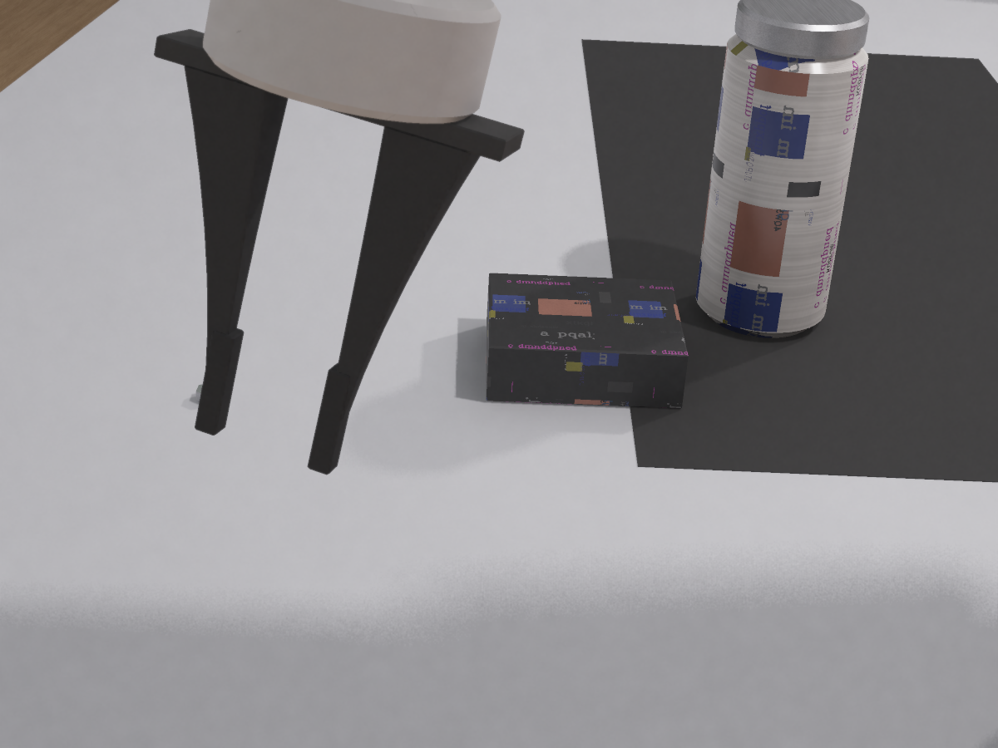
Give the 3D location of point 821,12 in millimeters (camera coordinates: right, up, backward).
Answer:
(140, 157, -698)

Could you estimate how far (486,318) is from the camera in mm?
749

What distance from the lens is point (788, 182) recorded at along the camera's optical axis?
0.713 meters

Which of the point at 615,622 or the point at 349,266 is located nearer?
the point at 615,622

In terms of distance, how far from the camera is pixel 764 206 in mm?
721

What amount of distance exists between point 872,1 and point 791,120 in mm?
610

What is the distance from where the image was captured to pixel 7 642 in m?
0.542

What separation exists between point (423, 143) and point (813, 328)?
39.4 centimetres

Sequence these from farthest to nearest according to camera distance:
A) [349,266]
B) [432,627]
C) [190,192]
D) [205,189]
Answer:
1. [190,192]
2. [349,266]
3. [432,627]
4. [205,189]

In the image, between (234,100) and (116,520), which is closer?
(234,100)

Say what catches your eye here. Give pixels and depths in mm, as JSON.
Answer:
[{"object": "box", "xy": [584, 342], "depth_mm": 689}]

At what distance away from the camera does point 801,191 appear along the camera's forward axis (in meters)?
0.716

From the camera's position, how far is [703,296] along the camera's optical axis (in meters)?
0.766

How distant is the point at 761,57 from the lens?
695 mm

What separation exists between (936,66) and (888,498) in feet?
1.856

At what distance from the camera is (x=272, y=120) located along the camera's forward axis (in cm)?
43.5

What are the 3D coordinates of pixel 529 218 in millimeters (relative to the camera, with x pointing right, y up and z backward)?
(16, 84, -866)

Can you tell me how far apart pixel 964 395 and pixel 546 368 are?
19.2cm
